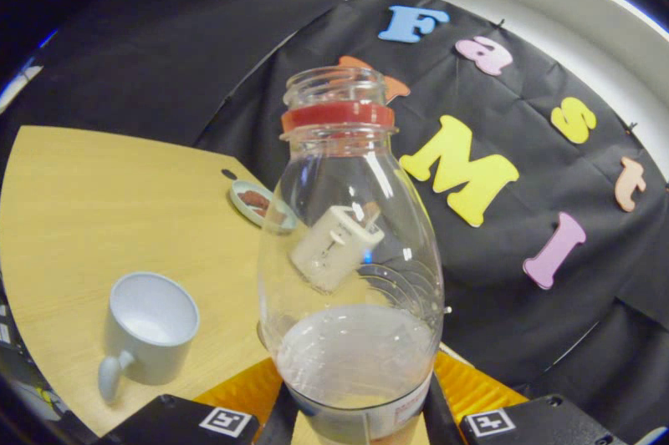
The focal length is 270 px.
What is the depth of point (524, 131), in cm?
79.6
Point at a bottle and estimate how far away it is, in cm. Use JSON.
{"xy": [349, 263], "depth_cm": 7.4}
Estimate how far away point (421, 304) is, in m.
0.082
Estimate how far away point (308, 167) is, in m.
0.076
